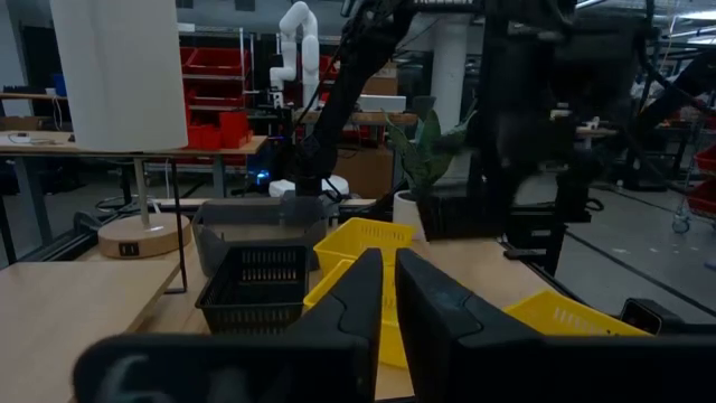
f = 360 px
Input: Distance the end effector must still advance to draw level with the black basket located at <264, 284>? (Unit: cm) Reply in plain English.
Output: Along where the gripper points, the separation between its tips and the black basket located at <264, 284> is 34.2 cm.
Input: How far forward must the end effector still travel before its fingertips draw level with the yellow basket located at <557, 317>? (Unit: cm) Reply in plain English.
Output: The approach depth from the fingertips to the yellow basket located at <557, 317> is about 22.4 cm.
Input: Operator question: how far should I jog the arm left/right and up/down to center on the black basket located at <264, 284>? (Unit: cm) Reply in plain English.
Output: The sideways and vertical offset from the gripper's axis to the black basket located at <264, 284> is 14.7 cm to the left and 22.3 cm down.
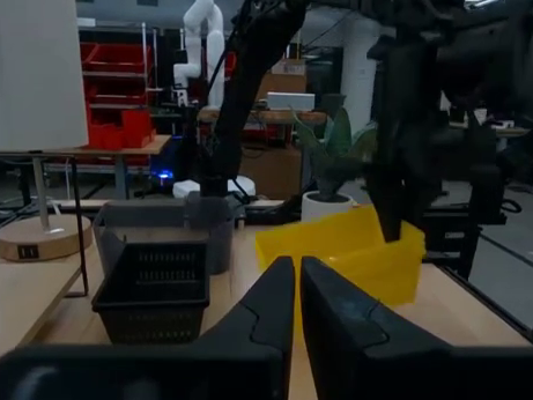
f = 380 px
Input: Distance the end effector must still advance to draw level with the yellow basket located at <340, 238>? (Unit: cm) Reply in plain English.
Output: Along where the gripper points, the separation between its tips and the yellow basket located at <340, 238> is 33.3 cm.
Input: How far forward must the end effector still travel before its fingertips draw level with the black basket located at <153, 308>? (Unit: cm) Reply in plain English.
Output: The approach depth from the fingertips to the black basket located at <153, 308> is about 21.9 cm.
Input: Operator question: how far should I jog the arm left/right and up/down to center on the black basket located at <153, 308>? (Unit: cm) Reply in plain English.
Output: The sideways and vertical offset from the gripper's axis to the black basket located at <153, 308> is 12.5 cm to the left and 16.1 cm down.
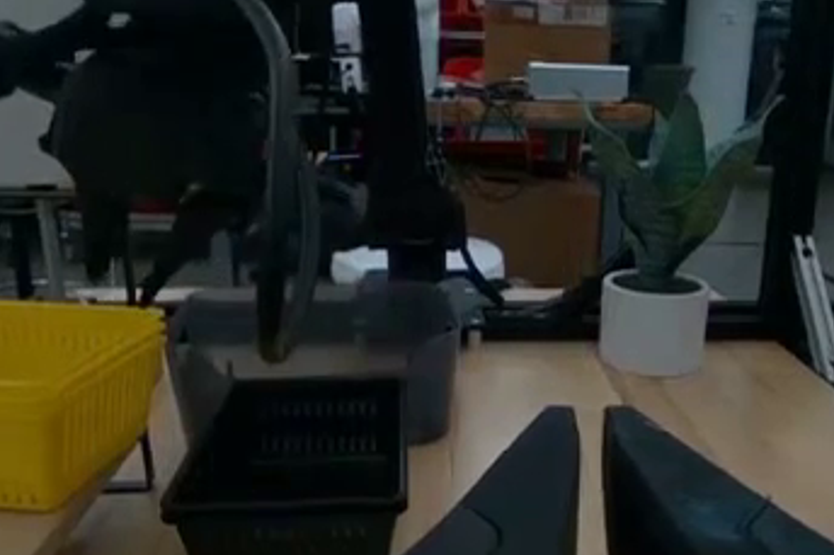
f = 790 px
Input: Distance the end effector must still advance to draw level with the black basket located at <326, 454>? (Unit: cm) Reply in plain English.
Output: Along where the gripper points, the separation between its tips and the black basket is 34.7 cm.
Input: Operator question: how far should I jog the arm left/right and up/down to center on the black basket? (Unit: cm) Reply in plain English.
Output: The sideways and vertical offset from the gripper's axis to the black basket is 14.3 cm to the left and 20.3 cm down.
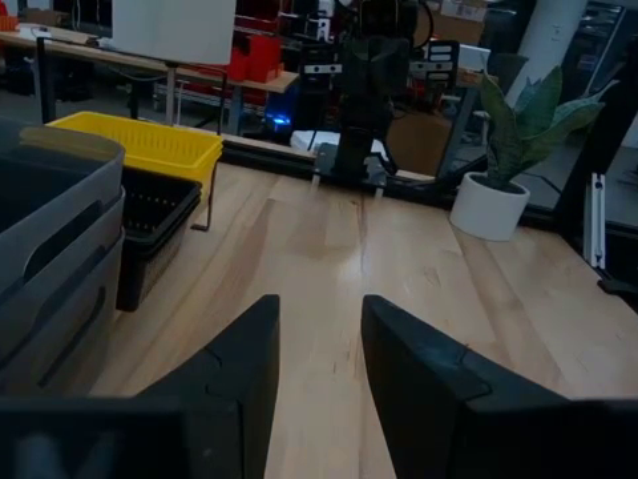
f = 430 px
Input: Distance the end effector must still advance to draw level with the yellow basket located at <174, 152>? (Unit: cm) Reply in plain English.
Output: Along where the gripper points, the separation between its tips and the yellow basket located at <174, 152> is 36.9 cm.
